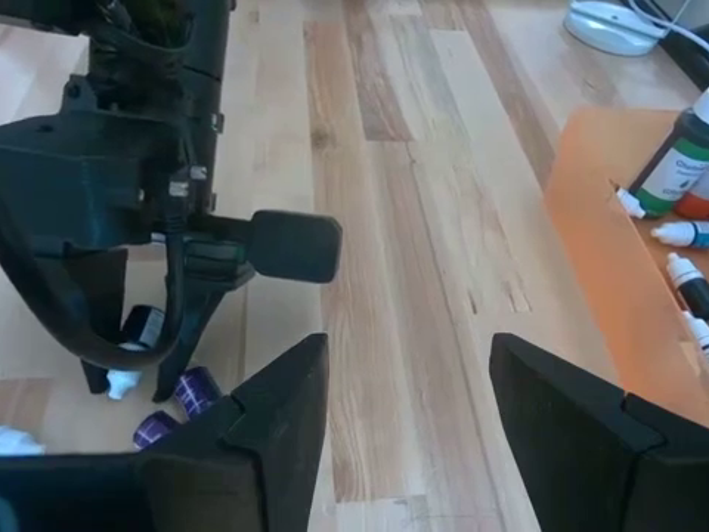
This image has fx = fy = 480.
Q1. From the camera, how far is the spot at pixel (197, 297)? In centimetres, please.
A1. I'd estimate 22 cm.

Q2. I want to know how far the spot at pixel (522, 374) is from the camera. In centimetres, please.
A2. Approximately 9 cm.

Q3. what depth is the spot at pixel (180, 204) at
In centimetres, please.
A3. It's 18 cm away.

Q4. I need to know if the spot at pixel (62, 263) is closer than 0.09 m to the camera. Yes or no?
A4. No.

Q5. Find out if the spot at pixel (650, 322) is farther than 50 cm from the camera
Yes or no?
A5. No.

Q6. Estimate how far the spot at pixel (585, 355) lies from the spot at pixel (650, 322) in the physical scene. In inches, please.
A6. Best guess: 2 in.

